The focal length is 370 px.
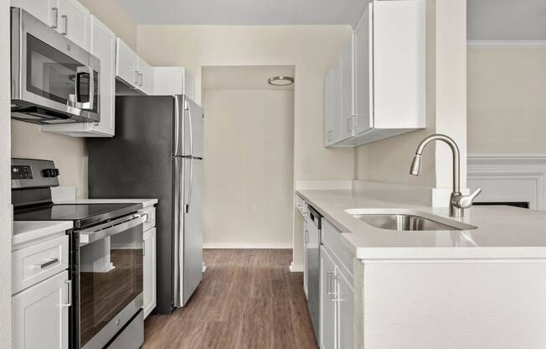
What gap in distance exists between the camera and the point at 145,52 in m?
4.01

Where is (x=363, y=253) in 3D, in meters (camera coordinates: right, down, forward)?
(0.24, 0.21, 0.97)

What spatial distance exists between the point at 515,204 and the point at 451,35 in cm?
303

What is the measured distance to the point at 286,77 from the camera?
4410 mm

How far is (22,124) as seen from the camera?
210 cm

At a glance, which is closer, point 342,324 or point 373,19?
point 342,324

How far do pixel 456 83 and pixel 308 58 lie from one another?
2.17 meters

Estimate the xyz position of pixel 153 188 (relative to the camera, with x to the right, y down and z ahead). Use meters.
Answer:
(-0.87, 0.10, 2.67)

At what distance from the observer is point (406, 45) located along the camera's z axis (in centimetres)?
218

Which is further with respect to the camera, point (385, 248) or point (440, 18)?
point (440, 18)

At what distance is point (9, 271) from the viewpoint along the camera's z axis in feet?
3.68

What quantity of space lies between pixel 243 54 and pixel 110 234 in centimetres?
274

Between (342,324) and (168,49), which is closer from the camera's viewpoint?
(342,324)

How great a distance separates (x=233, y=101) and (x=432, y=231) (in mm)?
4122

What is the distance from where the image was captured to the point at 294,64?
398 cm

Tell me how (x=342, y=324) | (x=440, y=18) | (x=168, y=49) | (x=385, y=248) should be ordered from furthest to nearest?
(x=168, y=49) > (x=440, y=18) > (x=342, y=324) > (x=385, y=248)

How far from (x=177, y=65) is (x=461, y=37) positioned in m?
2.88

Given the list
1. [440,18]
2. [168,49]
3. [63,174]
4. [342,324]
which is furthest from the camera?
[168,49]

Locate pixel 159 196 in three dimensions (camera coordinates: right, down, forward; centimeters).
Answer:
(-83, 16, 267)

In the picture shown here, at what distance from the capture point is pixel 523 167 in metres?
4.07

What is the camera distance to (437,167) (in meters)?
2.07

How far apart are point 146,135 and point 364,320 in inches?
85.3

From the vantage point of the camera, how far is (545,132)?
3949 mm
